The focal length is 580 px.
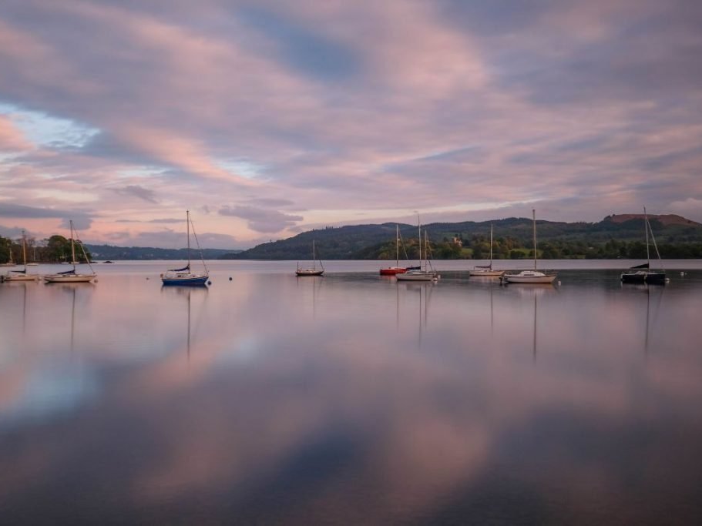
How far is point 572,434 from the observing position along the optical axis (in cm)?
1062

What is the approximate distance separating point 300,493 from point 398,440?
9.20 feet

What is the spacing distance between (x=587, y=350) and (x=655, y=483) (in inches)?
515

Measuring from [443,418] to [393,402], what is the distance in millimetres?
1604

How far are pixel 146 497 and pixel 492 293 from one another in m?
44.4

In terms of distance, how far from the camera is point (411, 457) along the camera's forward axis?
9.29 meters

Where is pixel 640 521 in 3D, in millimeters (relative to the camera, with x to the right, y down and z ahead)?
(3501, 3132, 7105)

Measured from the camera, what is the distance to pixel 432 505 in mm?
7480

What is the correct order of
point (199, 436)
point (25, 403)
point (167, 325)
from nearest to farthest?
point (199, 436) < point (25, 403) < point (167, 325)

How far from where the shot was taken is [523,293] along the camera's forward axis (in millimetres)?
49720

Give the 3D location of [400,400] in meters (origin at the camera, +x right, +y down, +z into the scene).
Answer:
(1.11, 3.11, 13.20)

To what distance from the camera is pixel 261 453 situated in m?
9.49

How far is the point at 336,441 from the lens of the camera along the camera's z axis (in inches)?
397

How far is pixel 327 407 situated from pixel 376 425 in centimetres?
168

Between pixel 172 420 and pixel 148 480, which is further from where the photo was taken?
pixel 172 420

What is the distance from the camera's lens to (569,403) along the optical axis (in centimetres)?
1297

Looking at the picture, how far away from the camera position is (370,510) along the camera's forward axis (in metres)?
7.30

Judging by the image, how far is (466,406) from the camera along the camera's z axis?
12726 mm

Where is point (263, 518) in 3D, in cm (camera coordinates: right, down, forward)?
(-107, 314, 711)

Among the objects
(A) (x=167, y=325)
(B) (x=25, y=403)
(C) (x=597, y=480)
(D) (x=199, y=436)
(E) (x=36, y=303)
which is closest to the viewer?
(C) (x=597, y=480)

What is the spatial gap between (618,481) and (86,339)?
69.3ft

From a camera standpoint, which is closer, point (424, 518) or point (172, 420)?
point (424, 518)

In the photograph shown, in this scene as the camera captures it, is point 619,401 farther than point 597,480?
Yes
